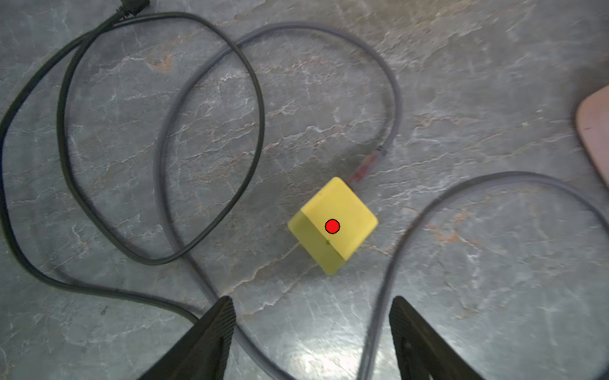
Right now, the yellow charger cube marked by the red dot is 5 cm from the gripper tips.
